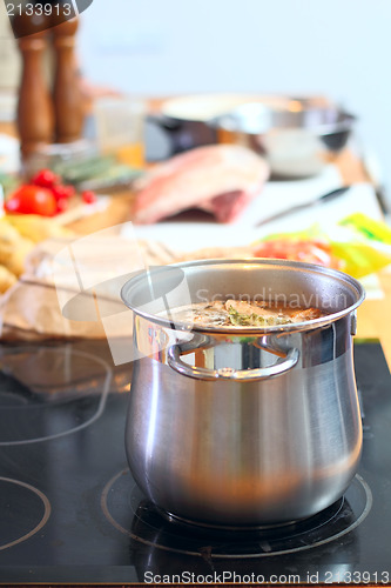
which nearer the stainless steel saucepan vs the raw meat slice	stainless steel saucepan
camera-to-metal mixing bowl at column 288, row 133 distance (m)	1.91
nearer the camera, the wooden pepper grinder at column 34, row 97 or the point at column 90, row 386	point at column 90, row 386
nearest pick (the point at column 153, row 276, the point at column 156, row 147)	point at column 153, row 276
